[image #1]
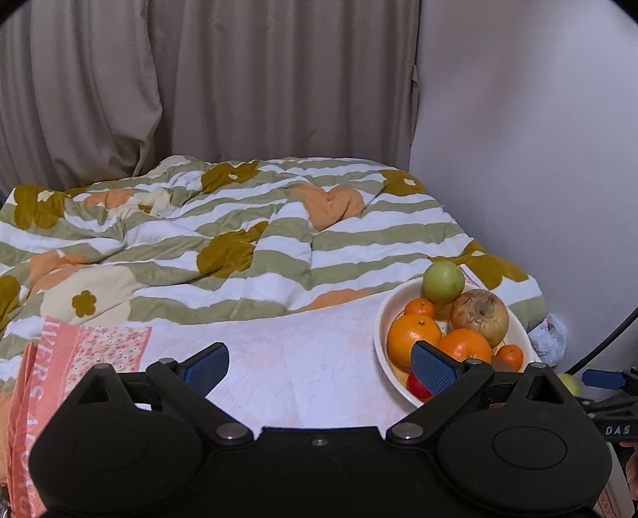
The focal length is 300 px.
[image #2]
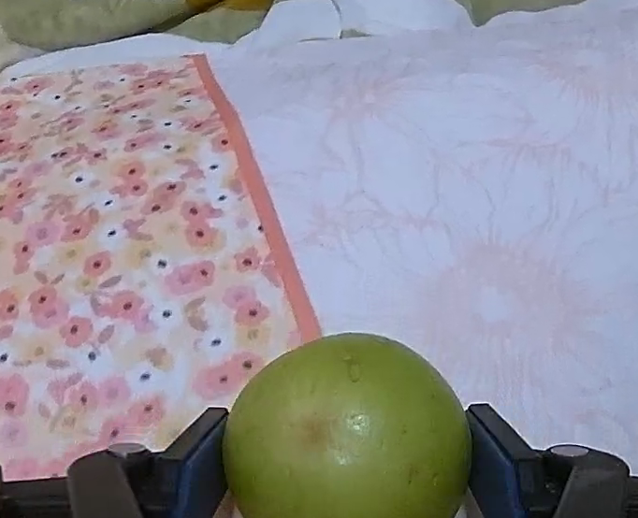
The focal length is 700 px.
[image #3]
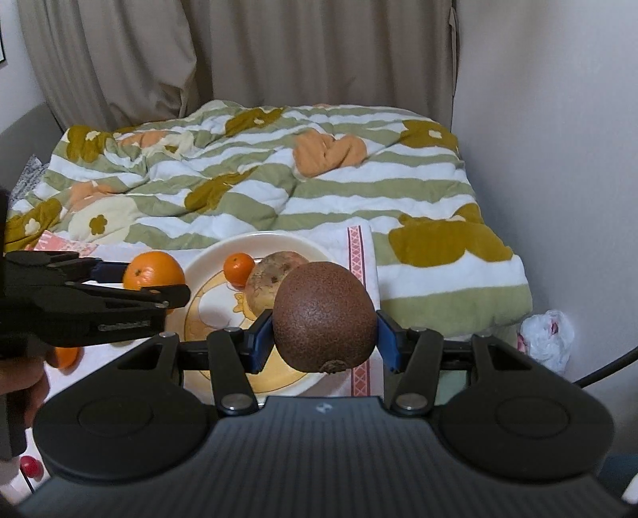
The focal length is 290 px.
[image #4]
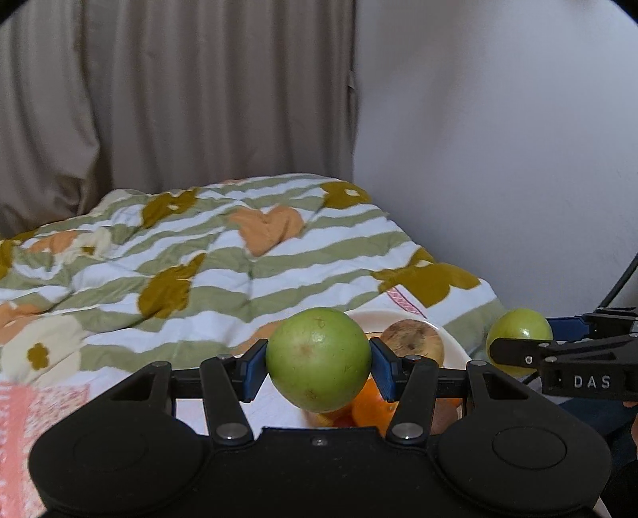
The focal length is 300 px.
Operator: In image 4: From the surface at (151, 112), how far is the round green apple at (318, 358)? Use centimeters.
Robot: 128.3 centimeters
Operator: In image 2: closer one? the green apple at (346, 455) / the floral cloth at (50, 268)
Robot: the green apple
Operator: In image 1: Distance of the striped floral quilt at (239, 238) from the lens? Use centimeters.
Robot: 73.3 centimeters
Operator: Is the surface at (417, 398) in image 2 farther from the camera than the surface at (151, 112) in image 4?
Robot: no
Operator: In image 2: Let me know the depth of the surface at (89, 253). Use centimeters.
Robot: 20.3 centimeters
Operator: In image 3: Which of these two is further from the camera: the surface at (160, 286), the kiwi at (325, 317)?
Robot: the surface at (160, 286)
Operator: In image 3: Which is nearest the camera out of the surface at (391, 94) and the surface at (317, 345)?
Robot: the surface at (317, 345)
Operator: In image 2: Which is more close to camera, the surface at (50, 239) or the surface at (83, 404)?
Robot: the surface at (83, 404)
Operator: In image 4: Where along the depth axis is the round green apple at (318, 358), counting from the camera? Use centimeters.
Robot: 11.9 centimeters
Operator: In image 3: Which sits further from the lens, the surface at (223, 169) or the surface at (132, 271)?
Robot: the surface at (223, 169)
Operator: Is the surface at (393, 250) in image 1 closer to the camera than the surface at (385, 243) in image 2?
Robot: no
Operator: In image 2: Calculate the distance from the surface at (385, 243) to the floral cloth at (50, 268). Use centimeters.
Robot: 10.1 centimeters
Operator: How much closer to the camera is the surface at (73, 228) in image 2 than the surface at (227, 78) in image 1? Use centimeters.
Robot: 78.3 centimeters
